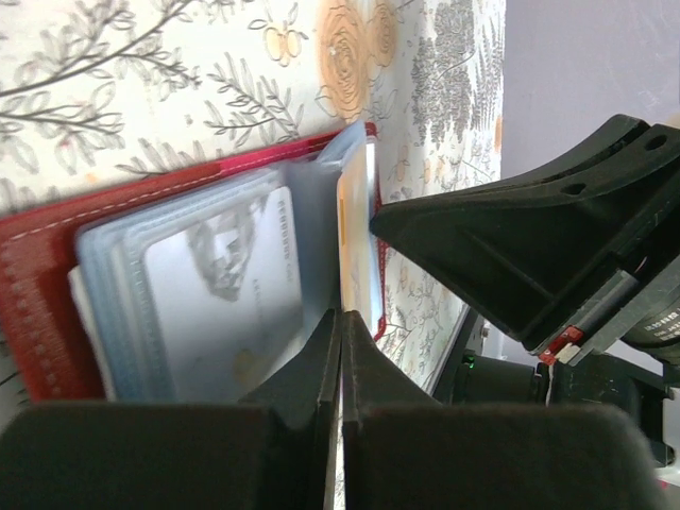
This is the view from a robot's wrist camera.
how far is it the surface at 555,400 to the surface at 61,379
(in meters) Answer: approximately 0.346 m
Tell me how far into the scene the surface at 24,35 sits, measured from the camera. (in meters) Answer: approximately 0.078 m
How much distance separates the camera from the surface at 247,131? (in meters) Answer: approximately 0.130 m
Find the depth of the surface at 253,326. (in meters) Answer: approximately 0.121 m
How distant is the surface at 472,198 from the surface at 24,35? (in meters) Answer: approximately 0.153 m
